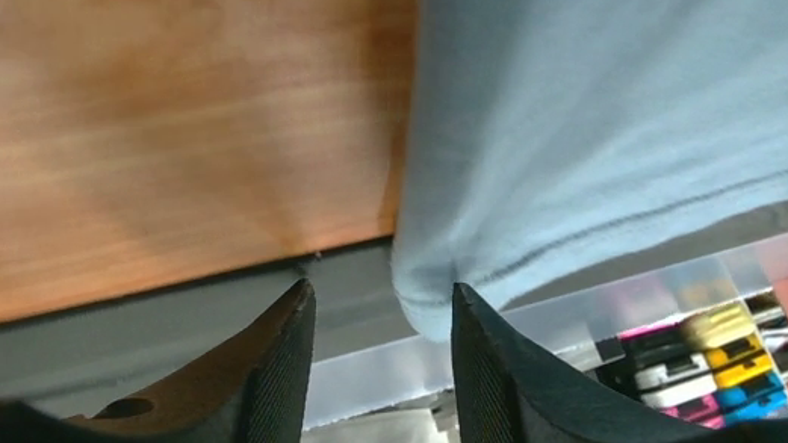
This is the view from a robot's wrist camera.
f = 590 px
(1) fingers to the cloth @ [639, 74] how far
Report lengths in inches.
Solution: 3.2
